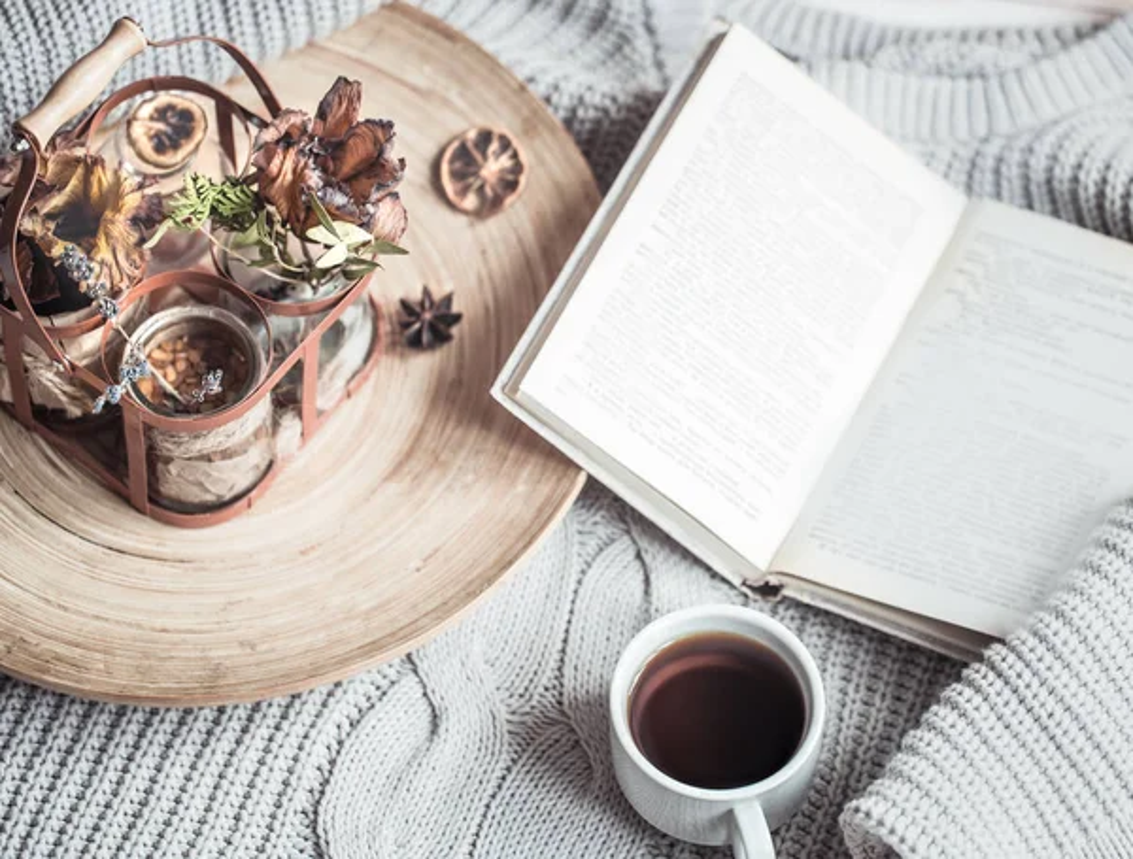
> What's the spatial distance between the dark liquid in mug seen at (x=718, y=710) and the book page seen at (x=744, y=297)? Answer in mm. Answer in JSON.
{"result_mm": 190}
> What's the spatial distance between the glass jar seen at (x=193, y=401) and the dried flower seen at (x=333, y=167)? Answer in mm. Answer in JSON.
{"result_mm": 109}
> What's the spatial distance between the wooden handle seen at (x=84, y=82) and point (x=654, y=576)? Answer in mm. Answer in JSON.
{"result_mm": 352}
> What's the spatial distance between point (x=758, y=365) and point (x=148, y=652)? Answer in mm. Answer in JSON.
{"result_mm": 296}
